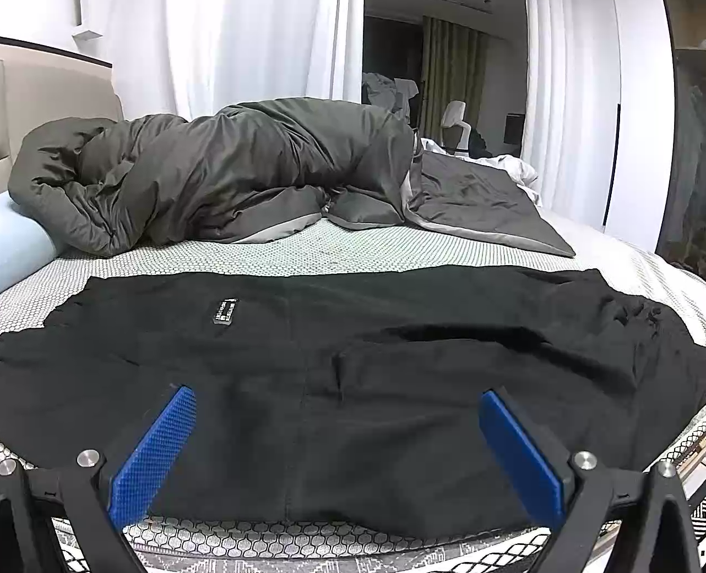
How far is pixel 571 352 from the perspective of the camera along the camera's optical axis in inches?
16.68

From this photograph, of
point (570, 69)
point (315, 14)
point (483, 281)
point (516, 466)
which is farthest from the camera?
point (570, 69)

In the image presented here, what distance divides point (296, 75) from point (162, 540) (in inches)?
86.26

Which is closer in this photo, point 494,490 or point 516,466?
point 516,466

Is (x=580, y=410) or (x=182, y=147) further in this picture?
(x=182, y=147)

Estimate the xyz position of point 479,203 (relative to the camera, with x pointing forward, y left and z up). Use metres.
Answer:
(1.058, -0.422, 0.276)

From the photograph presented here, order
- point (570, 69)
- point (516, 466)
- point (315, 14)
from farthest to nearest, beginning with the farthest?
point (570, 69), point (315, 14), point (516, 466)

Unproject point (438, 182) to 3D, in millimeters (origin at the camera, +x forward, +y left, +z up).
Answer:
(1094, -288, 352)

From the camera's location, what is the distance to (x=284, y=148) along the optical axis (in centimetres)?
91.3

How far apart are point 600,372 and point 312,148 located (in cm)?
90.2

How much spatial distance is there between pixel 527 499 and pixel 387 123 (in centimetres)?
108.0

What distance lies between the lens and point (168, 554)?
6.91 inches

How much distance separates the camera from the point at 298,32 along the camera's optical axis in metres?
1.641

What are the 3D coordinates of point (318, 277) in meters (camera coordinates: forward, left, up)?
(0.641, 0.065, 0.016)

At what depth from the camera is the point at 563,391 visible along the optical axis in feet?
1.229

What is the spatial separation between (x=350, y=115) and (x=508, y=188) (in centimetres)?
64.8

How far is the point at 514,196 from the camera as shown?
1.151 metres

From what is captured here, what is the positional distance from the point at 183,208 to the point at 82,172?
392mm

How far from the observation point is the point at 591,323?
52.0 cm

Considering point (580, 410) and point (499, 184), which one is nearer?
point (580, 410)

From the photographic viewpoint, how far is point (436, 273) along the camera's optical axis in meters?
0.674

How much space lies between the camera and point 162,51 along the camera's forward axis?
1506 millimetres

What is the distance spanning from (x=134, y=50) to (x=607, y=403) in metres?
2.622
